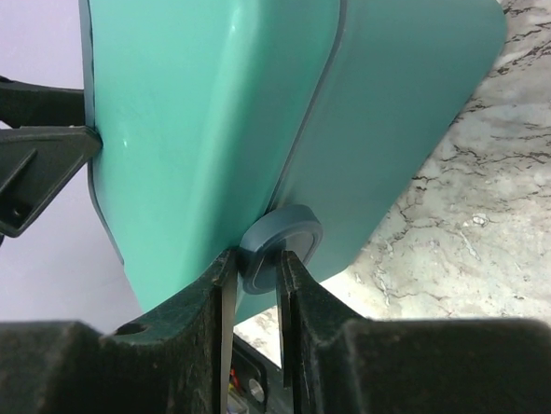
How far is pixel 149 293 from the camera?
199 mm

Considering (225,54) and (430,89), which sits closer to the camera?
(225,54)

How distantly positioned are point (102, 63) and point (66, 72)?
0.50 meters

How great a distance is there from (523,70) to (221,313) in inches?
7.07

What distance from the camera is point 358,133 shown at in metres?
0.15

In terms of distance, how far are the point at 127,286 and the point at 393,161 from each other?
2.142 ft

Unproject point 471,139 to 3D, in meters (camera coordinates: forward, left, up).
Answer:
(0.200, -0.107, 0.037)

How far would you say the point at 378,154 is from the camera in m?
0.17

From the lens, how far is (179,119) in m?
0.12

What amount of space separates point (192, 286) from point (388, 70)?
0.10m

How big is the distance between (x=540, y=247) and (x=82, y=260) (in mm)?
672

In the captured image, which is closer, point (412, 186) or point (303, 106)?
point (303, 106)

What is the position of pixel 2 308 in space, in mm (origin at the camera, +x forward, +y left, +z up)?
(585, 444, -164)

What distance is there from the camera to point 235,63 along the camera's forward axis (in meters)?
0.10

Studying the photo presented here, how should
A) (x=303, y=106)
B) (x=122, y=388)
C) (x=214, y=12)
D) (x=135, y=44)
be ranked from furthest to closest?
(x=135, y=44)
(x=303, y=106)
(x=214, y=12)
(x=122, y=388)

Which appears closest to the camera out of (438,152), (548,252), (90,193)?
(548,252)

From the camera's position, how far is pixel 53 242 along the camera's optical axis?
2.019 feet

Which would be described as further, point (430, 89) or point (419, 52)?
point (430, 89)

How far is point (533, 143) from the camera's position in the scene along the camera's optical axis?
0.582 ft

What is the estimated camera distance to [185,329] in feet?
0.23

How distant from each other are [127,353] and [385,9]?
0.12m

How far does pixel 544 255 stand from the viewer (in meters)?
0.18

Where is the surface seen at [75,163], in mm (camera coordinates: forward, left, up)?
(217, 119, 26)
